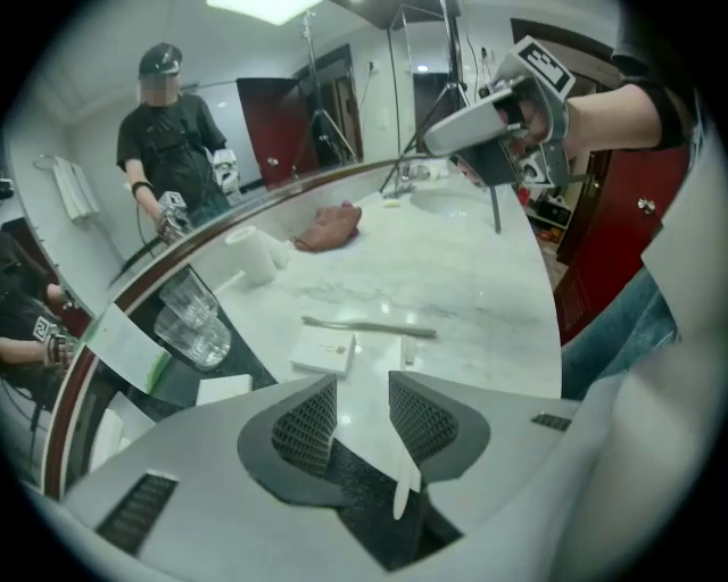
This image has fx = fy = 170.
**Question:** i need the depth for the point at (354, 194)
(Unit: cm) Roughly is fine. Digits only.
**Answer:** 59

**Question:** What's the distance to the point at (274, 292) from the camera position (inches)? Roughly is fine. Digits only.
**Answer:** 12

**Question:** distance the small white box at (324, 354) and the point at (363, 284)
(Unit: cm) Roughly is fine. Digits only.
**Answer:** 14

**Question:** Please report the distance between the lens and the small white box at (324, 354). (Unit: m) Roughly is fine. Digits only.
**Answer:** 0.19

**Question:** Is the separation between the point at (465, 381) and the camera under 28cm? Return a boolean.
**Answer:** True

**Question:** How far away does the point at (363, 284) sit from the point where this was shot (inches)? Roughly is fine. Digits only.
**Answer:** 11

